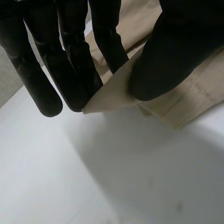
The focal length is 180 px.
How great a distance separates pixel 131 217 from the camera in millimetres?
123

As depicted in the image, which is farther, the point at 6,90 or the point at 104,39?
the point at 6,90

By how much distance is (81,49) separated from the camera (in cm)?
14.0

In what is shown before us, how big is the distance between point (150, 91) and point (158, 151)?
0.07 m

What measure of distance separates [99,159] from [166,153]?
63 mm

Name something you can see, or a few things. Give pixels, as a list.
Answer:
- cloth [109, 91]

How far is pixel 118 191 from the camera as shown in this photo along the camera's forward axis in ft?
0.46

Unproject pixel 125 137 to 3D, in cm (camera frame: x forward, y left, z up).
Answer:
(17.4, -1.3, -2.4)

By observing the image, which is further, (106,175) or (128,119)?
(128,119)

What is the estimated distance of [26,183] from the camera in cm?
21.5

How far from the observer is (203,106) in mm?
146

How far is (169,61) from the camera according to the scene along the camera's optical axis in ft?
0.24

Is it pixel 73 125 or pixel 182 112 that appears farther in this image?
pixel 73 125

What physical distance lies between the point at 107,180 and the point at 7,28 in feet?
0.42

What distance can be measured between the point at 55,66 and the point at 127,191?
10.4 centimetres

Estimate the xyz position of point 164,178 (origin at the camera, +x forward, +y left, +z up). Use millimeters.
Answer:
(128, -36, -46)

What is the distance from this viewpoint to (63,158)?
0.20m

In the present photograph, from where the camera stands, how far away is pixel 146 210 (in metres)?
0.12
